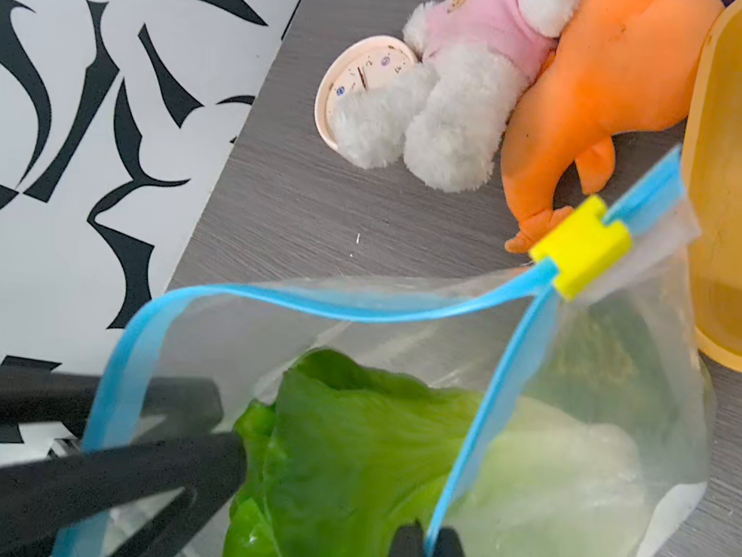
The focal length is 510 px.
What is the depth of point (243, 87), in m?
0.70
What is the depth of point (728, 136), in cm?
37.7
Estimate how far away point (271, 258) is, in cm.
56.2
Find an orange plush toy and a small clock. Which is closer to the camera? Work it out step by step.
Orange plush toy: at (614, 84), depth ≈ 35.3 cm
Small clock: at (378, 56), depth ≈ 52.7 cm
Compare the depths: 35.3 < 52.7
Closer to the camera: orange plush toy
